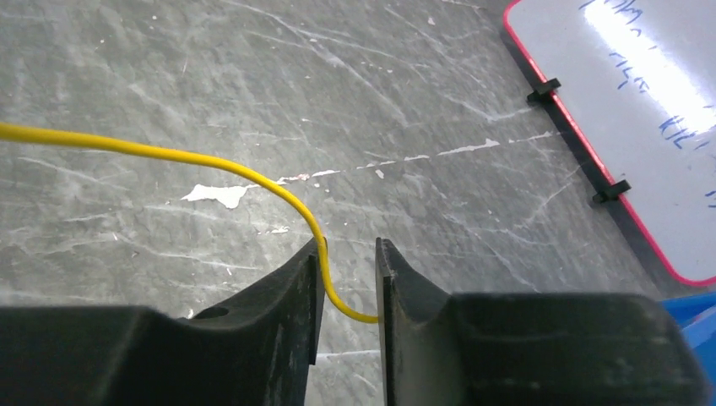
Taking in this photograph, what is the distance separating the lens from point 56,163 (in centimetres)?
20.2

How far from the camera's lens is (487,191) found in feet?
1.203

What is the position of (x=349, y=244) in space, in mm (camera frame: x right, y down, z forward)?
(-11, 31, 268)

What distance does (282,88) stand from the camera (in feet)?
0.986

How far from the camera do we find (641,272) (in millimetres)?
437

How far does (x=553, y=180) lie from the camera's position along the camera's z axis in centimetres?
43.2

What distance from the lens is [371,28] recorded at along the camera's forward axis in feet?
1.287

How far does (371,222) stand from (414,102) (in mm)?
152

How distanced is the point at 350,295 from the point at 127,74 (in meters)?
0.212

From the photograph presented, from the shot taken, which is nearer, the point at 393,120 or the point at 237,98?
the point at 237,98

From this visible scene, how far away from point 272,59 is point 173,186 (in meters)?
0.144

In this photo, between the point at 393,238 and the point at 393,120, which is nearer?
the point at 393,238

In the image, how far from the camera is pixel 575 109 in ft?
1.519

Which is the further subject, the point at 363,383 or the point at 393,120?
the point at 393,120

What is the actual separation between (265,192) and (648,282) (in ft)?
1.508

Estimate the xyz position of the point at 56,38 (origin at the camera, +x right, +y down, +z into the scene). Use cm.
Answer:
(-19.8, -10.4, 23.2)

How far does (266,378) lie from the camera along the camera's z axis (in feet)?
0.206

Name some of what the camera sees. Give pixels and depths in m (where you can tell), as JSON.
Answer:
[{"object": "yellow cable", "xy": [169, 154]}, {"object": "table", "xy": [253, 68], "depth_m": 0.296}]
